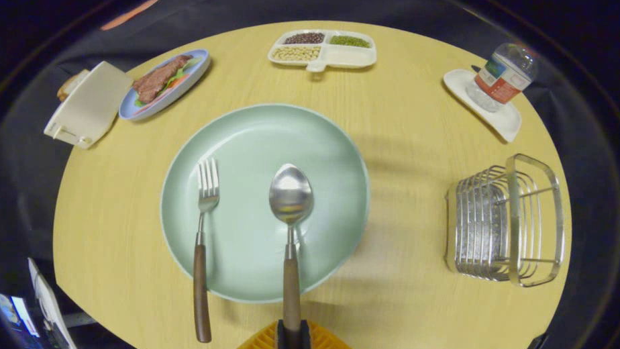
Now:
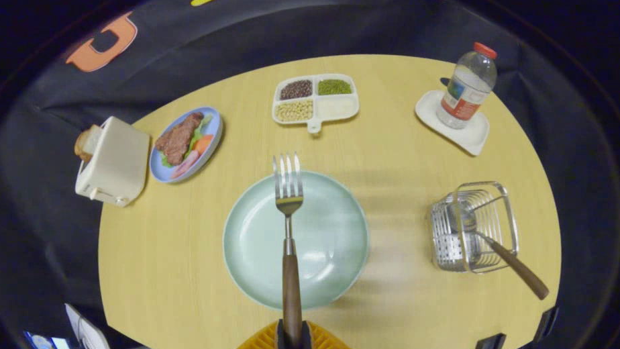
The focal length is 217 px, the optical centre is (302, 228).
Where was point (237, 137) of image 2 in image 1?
[221, 75]
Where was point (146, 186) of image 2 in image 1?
[113, 126]
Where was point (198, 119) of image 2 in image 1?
[185, 60]
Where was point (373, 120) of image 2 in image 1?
[391, 76]
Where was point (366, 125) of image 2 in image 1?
[381, 80]
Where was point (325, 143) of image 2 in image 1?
[326, 87]
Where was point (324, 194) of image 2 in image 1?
[314, 139]
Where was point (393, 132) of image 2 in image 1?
[413, 93]
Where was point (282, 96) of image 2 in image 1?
[286, 42]
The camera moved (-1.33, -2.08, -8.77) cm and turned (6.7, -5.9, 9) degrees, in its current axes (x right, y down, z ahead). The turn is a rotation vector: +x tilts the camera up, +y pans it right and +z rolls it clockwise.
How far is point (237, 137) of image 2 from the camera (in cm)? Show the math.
In image 1: (221, 75)
Lens distortion: too large to triangulate
Depth by eye ≈ 35.6 cm
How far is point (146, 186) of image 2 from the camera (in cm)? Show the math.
In image 1: (113, 126)
Lens distortion: too large to triangulate
Depth by eye ≈ 40.1 cm
